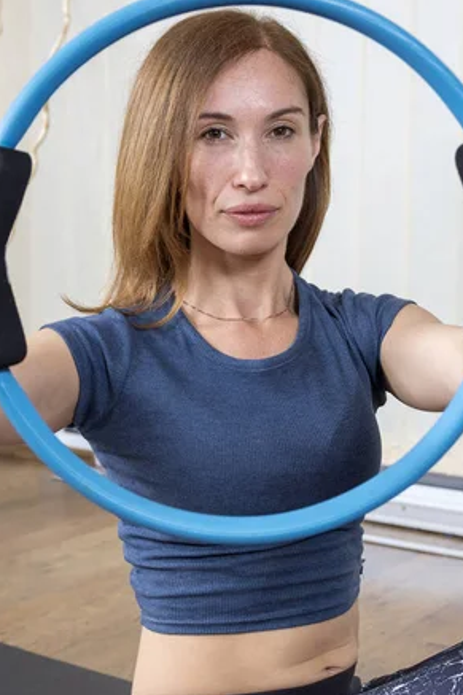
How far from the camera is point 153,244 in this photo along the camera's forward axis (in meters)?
1.41

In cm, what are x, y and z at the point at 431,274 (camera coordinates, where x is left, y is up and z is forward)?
(-53, 19, 312)

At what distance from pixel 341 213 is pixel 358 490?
6.92 feet

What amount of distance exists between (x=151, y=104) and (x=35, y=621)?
1.60 metres

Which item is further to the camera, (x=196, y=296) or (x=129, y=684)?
(x=129, y=684)

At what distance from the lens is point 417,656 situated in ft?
8.06

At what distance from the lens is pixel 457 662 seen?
3.83 ft

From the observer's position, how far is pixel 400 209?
3144mm

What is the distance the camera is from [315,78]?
4.72ft

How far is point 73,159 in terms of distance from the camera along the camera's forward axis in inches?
152

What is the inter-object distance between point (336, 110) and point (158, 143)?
77.0 inches

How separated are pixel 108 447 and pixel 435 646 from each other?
1.39m

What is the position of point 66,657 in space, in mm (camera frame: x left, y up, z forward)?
(335, -628, 2423)

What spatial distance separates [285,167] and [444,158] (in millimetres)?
1805

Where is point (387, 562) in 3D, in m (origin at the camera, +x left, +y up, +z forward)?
(-0.41, -0.56, 3.07)

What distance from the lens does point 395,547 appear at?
319 centimetres

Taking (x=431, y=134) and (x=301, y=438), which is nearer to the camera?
(x=301, y=438)

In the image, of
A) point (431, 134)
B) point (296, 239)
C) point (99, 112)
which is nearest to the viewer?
point (296, 239)

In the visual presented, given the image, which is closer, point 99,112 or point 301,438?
point 301,438

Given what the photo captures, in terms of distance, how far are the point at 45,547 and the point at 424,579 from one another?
39.4 inches

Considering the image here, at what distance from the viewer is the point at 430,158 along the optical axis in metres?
3.06

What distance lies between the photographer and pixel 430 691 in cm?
114

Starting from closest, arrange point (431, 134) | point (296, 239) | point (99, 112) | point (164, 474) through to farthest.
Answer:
point (164, 474), point (296, 239), point (431, 134), point (99, 112)
